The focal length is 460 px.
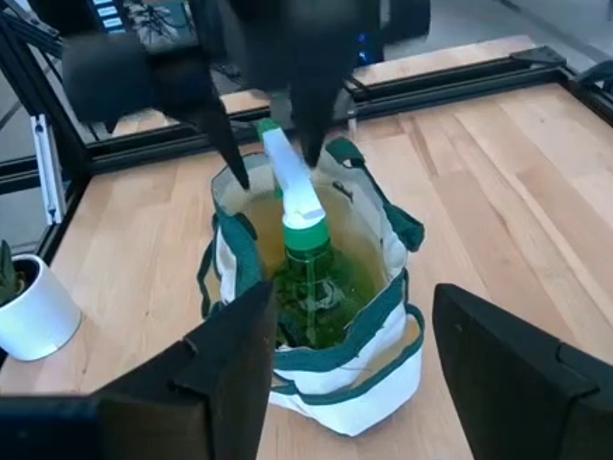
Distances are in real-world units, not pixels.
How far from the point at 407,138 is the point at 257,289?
54.8cm

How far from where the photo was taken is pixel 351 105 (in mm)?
649

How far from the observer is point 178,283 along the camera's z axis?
485mm

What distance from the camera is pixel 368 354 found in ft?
0.823

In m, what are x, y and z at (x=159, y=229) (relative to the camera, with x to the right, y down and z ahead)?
(-0.181, -0.001, 0.563)

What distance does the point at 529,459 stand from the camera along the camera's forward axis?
6.8cm

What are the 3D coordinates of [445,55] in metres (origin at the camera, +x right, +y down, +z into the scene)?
(0.238, -0.299, 0.767)

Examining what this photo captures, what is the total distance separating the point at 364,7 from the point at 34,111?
1.965ft

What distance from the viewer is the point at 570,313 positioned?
0.372 metres

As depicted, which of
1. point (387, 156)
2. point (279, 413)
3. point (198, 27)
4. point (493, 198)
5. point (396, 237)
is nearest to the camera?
point (198, 27)

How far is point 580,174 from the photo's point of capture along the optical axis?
0.494 metres

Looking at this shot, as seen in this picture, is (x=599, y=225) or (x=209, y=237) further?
(x=209, y=237)

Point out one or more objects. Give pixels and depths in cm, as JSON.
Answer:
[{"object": "green spray bottle", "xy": [302, 257], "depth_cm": 30.5}]

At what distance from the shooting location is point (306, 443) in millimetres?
335

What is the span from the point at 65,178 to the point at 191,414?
2.338 feet

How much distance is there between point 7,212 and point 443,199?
2.392 meters

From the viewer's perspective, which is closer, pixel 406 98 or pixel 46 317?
pixel 46 317

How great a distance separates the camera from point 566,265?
40.8 centimetres
